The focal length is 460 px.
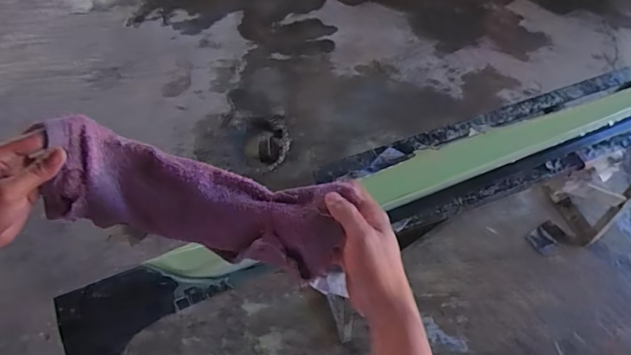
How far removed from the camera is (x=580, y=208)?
180.9 cm

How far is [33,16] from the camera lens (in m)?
2.399

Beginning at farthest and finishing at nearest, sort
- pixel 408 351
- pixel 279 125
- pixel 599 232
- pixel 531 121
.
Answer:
1. pixel 279 125
2. pixel 599 232
3. pixel 531 121
4. pixel 408 351

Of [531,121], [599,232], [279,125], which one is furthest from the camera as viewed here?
[279,125]

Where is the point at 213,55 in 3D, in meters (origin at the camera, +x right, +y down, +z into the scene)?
(-0.489, -0.587, 2.207)

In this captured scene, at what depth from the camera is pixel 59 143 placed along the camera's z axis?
0.456 meters

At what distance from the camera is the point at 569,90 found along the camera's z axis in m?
1.116

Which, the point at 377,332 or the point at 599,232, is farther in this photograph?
the point at 599,232

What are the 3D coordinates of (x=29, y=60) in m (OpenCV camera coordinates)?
(-1.413, -0.579, 2.268)

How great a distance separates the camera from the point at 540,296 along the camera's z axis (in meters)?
1.551

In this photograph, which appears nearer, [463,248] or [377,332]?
[377,332]

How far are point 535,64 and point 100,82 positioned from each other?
203.8 cm

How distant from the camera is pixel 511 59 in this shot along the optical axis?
217.3 cm

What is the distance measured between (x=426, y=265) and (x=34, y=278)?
1.398 metres

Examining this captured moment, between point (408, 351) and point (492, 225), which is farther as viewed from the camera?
point (492, 225)

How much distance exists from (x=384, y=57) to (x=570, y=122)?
1.308m

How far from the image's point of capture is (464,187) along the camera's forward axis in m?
0.952

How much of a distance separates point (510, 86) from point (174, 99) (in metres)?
1.521

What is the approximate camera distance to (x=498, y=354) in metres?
1.451

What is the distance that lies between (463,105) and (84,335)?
5.722 ft

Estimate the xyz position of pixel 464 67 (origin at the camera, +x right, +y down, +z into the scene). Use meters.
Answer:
(0.702, -0.522, 2.164)

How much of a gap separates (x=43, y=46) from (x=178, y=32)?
67.9 cm

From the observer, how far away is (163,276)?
0.833 metres
